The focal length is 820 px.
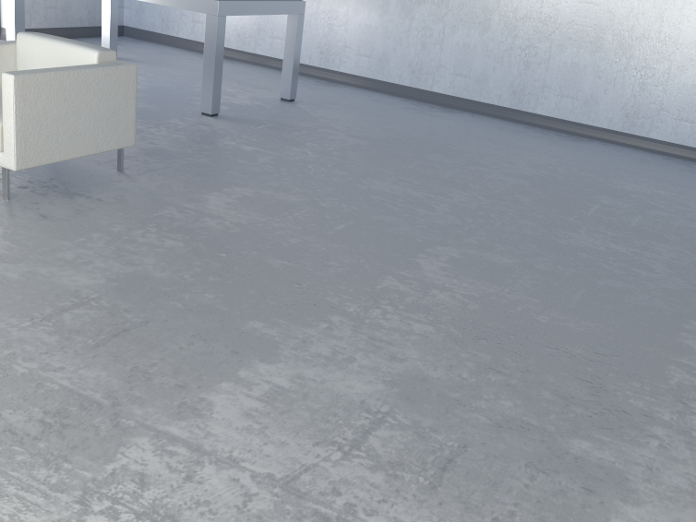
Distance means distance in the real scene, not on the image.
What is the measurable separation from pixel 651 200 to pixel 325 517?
405 centimetres

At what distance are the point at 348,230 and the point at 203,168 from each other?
115 centimetres

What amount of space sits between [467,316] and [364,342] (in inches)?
21.0

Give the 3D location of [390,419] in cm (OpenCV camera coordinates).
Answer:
(13, 48, 249)

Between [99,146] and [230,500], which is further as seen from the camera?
[99,146]

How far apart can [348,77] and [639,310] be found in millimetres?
5071

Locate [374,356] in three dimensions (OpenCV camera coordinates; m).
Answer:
(0.09, 0.33, 2.85)

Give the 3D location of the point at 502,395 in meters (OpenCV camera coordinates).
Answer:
(0.51, 0.45, 2.71)

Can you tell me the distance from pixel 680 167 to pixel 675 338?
11.7 feet

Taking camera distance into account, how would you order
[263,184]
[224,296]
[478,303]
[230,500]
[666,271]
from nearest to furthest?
[230,500]
[224,296]
[478,303]
[666,271]
[263,184]

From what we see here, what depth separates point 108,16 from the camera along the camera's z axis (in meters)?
7.56

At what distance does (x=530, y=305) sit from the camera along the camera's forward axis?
3.45m

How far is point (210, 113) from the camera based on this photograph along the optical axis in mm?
5986

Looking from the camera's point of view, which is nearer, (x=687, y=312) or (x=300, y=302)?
(x=300, y=302)

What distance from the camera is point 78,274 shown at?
3.18 meters

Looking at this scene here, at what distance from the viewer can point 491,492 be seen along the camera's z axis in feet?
7.24

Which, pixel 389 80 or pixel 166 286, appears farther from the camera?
pixel 389 80

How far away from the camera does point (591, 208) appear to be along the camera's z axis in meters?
4.99

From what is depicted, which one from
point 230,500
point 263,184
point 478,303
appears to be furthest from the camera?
point 263,184

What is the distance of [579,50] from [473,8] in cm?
102

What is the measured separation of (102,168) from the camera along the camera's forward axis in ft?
14.8

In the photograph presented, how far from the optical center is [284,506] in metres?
2.05

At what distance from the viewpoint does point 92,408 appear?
2.35 m
